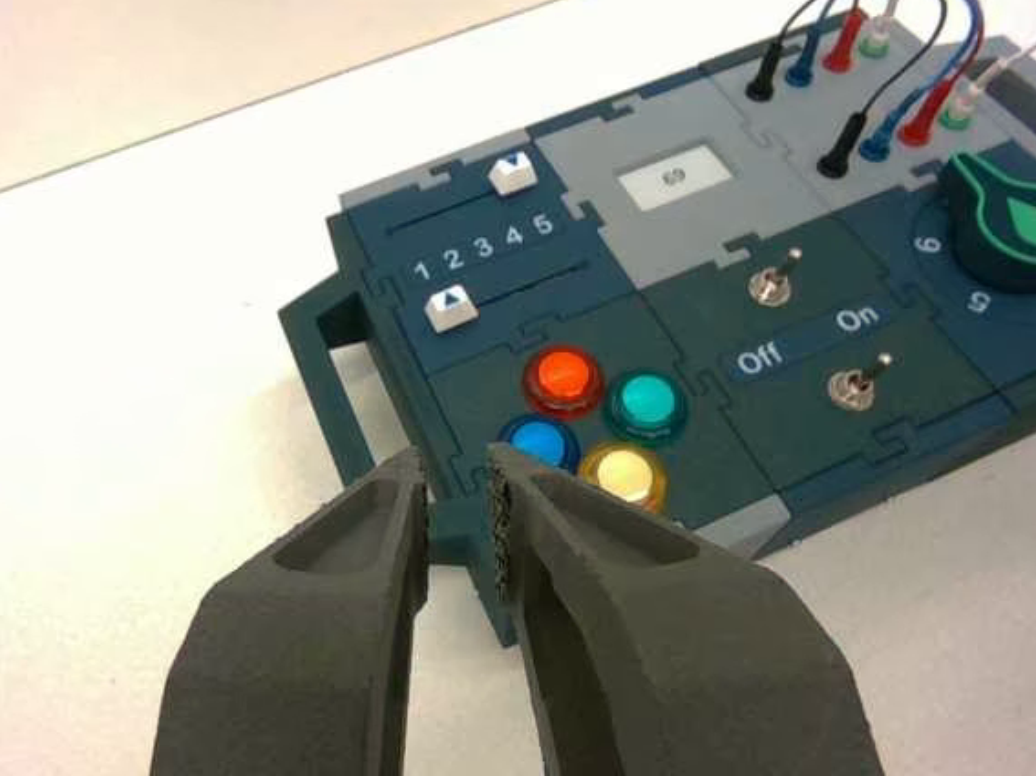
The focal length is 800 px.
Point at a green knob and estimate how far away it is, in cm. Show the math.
Pixel: (1024, 232)
Endpoints: (985, 282), (1027, 181)
Size in pixels = sqrt((1027 - 985)^2 + (282 - 181)^2) = 109 px
Real size ≈ 4.7 cm
Depth = focal length * real size / size in pixels = 800 * 4.7 / 109 = 34.5 cm
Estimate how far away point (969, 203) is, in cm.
33.1
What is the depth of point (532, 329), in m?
0.335
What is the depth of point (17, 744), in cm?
35.2
